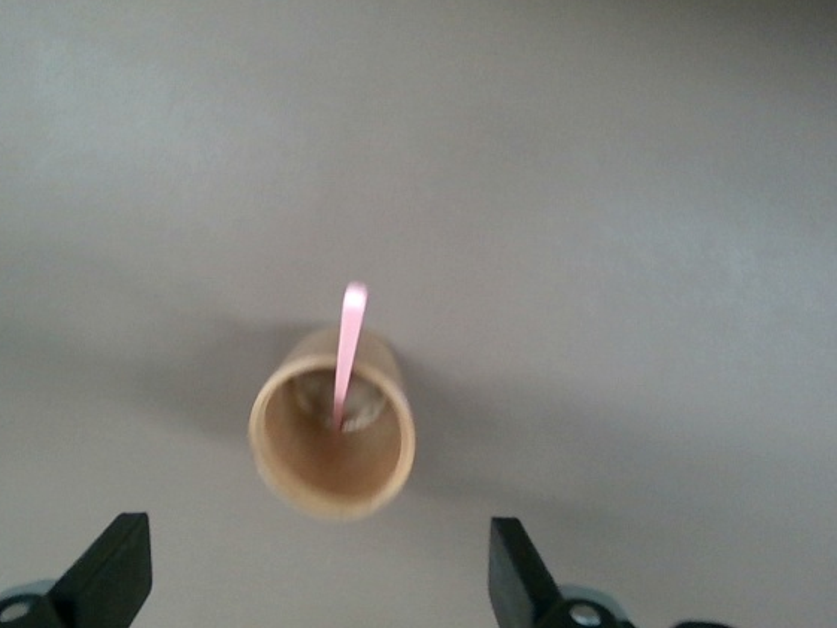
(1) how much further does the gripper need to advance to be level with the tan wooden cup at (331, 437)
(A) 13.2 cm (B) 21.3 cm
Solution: (B) 21.3 cm
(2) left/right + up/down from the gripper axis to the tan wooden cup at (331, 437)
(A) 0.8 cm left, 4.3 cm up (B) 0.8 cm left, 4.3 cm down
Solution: (B) 0.8 cm left, 4.3 cm down
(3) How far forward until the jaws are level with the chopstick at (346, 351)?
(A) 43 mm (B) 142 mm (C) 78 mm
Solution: (C) 78 mm
